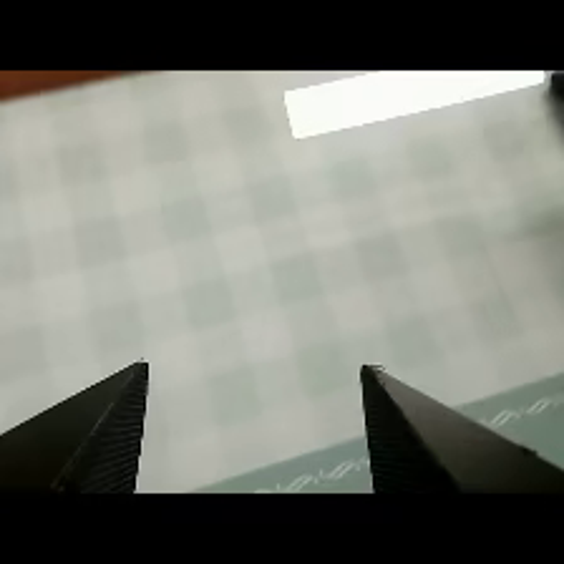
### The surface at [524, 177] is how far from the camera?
22.7 inches

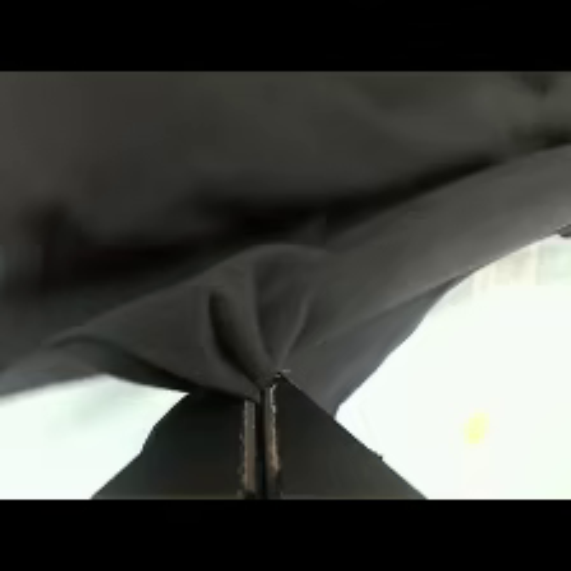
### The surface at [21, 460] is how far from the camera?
9.4 inches

